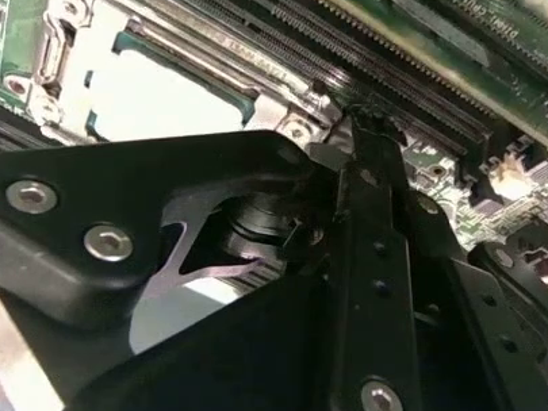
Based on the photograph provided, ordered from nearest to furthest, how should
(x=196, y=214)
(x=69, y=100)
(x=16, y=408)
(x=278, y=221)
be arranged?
(x=16, y=408) → (x=196, y=214) → (x=278, y=221) → (x=69, y=100)

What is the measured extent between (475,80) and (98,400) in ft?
0.270

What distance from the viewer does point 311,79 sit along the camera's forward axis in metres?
0.146

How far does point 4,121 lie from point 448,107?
0.152m

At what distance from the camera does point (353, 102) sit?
0.488 ft

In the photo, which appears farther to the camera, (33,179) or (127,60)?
(127,60)

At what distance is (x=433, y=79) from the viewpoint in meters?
0.138

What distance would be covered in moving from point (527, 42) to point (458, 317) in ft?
0.244

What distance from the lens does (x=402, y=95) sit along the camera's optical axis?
0.466ft

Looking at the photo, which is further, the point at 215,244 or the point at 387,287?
the point at 215,244

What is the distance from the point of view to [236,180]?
0.340 feet

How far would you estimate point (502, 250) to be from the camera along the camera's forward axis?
0.117 metres

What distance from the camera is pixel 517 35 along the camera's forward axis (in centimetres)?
12.0

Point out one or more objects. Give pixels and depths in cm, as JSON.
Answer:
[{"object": "cover", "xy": [75, 47], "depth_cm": 15.4}]

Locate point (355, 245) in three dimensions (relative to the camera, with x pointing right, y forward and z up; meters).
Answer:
(0.013, 0.088, -0.007)

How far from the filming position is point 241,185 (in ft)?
0.346

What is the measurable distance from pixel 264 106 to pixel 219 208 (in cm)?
5.0

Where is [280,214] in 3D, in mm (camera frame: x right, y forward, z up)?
(2, 118, -2)
